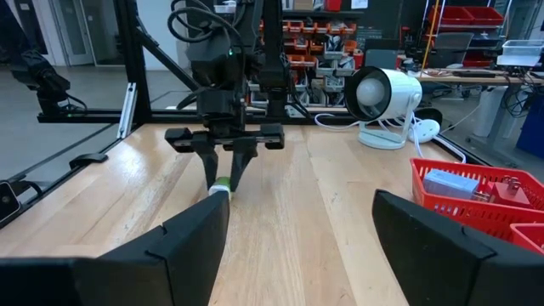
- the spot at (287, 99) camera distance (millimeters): 748
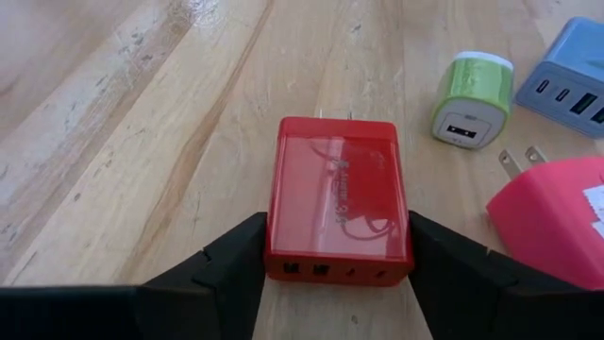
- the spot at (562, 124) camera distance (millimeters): 153
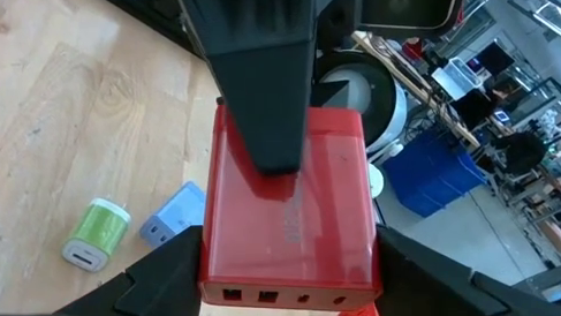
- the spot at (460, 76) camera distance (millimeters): 2505
